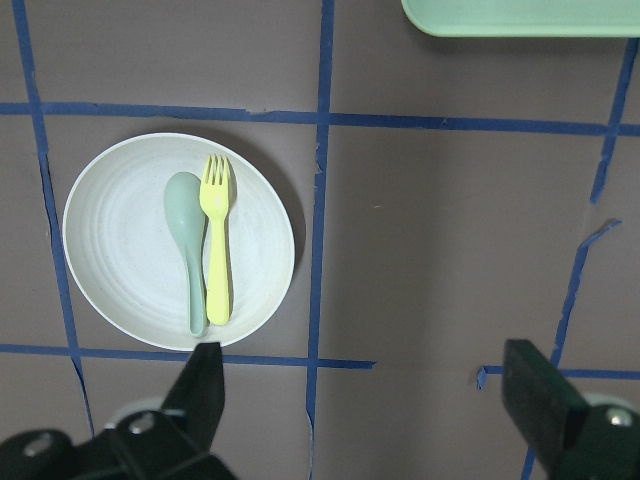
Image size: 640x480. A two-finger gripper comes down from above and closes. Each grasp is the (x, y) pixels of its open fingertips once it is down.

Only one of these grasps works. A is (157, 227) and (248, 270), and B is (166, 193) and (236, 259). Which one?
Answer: A

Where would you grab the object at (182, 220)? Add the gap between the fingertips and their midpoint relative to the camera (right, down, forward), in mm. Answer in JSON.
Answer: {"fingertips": [[151, 218], [245, 251]], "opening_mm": 87, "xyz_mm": [-114, -3, 415]}

